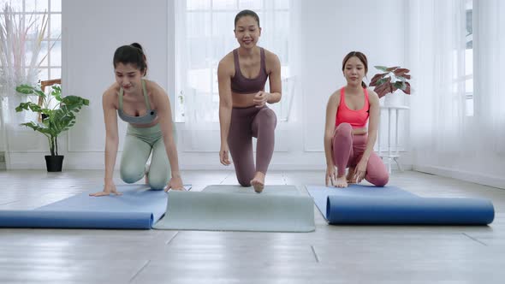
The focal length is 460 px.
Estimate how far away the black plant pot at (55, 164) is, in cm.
520.7
